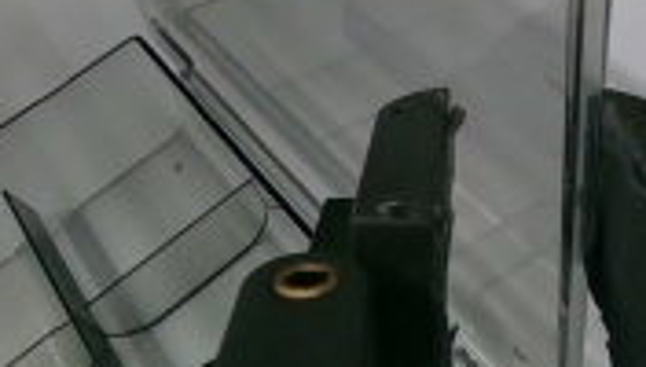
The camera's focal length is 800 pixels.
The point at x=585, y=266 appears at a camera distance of 9 cm.
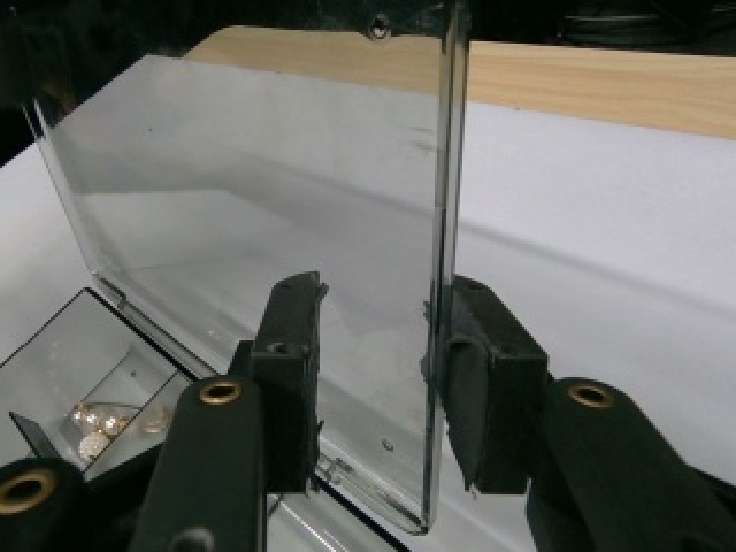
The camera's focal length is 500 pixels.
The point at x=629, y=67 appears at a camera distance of 32 cm.
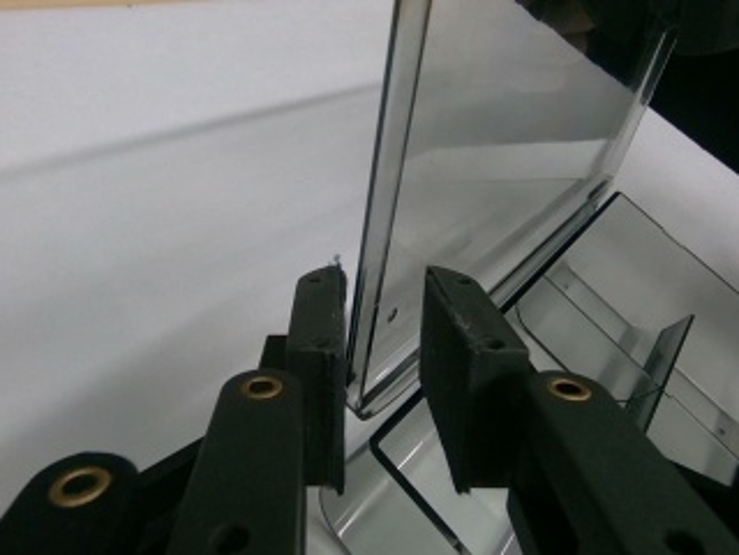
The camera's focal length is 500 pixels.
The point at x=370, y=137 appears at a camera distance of 26 cm.
